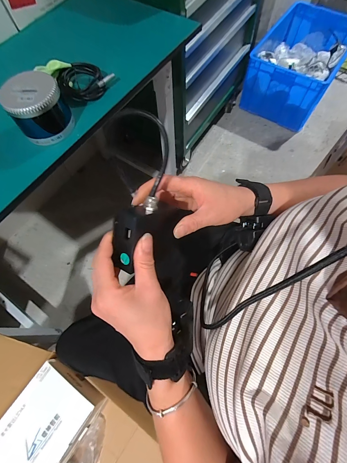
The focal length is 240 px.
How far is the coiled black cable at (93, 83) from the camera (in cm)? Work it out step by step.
Opposite edges: (56, 77), (115, 77)
Real size ≈ 12.8 cm
Size in the image = 115 - 56 = 59 px
Distance from the camera = focal length * real size / size in the image = 240 * 12.8 / 59 = 52.1 cm
